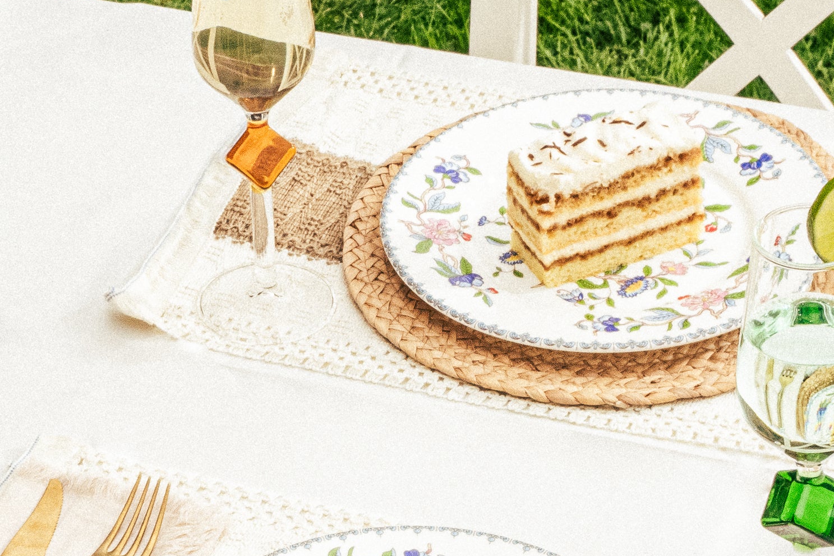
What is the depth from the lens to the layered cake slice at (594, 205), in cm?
184.6
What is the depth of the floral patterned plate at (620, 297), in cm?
187.3
